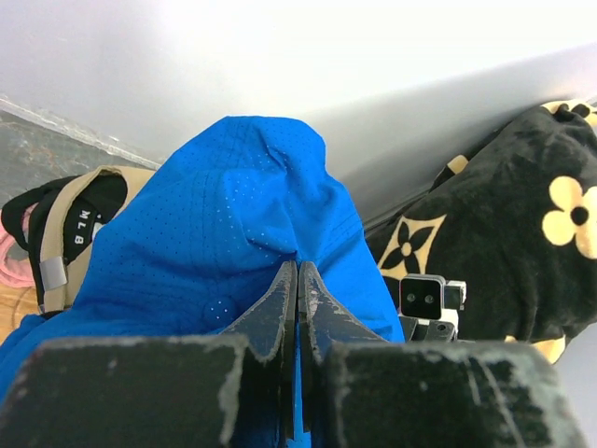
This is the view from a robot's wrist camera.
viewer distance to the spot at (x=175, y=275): 15.0 centimeters
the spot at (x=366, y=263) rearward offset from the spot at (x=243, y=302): 4.0 centimeters
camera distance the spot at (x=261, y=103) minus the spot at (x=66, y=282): 29.5 centimeters
